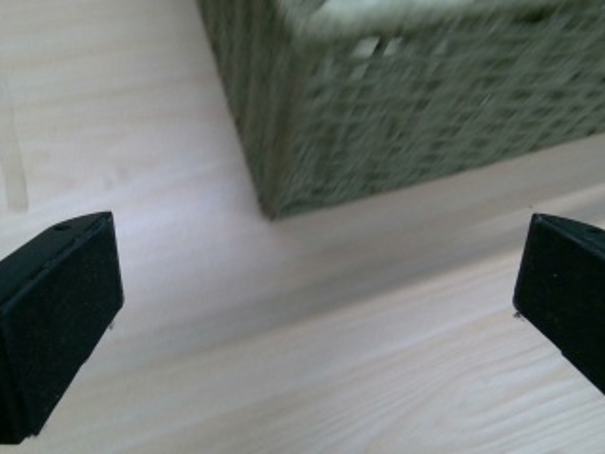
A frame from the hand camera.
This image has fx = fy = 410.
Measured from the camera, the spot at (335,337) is 0.191 m away.
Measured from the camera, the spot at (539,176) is 0.240 m away.
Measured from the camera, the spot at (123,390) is 0.170 m away.
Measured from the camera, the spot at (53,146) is 0.203 m away.
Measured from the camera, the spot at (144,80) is 0.225 m away.
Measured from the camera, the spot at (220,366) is 0.179 m away.
